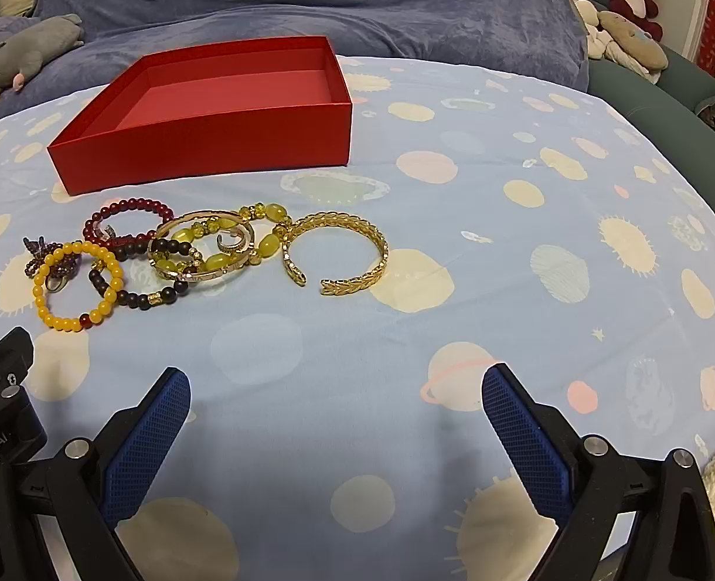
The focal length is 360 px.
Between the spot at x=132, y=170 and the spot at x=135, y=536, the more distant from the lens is the spot at x=132, y=170.
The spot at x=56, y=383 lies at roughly 5.3 inches from the camera.
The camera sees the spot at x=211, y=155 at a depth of 9.0 inches.
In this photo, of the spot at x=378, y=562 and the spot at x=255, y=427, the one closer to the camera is the spot at x=378, y=562.
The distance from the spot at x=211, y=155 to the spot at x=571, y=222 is 10.6 inches.
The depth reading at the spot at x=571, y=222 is 9.4 inches.
